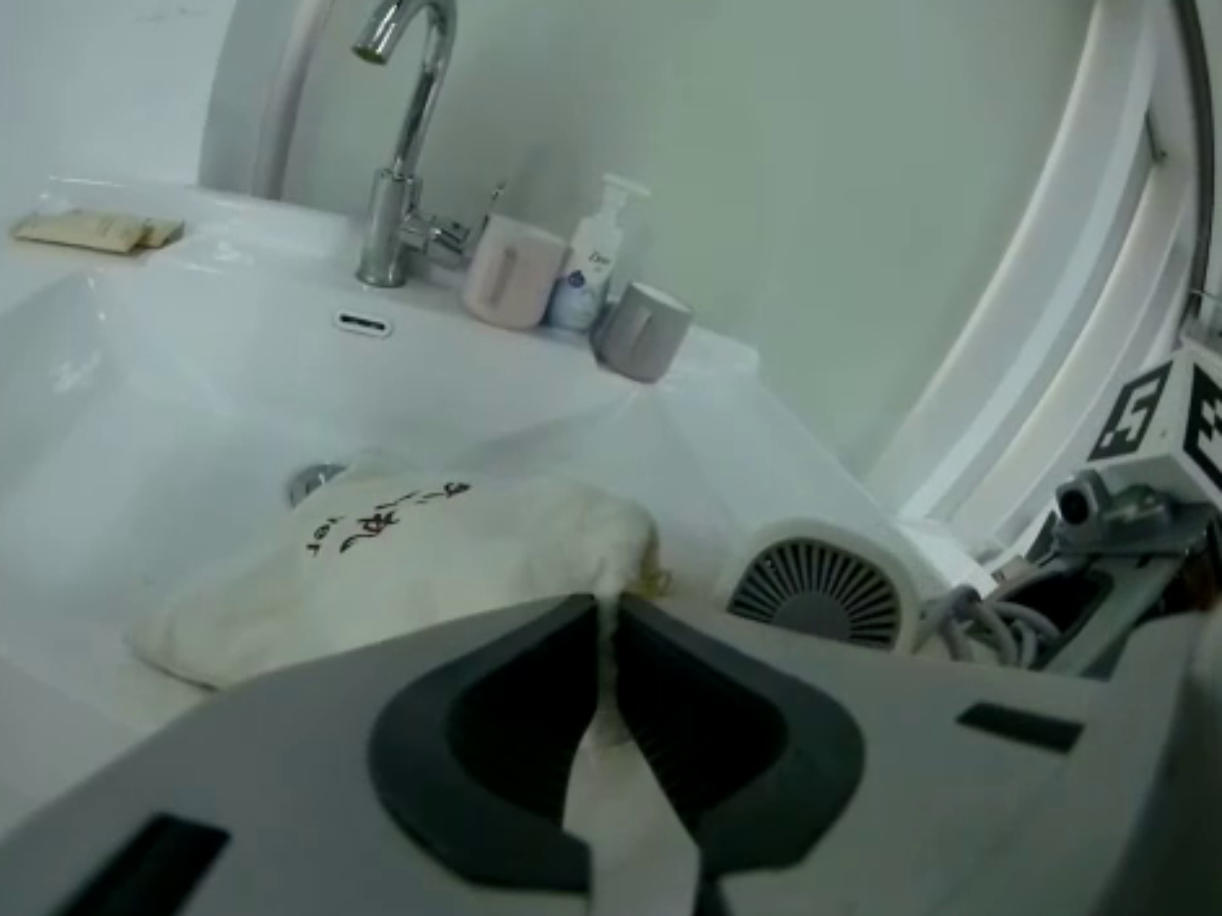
| gripper opening for the grey cup @ 642,333 | 9.2 centimeters |
| the pink cup @ 515,271 width across | 8.1 centimeters |
| the grey cup @ 642,333 depth estimate | 40.3 centimeters |
| further back: the pump bottle or the chrome tap | The pump bottle |
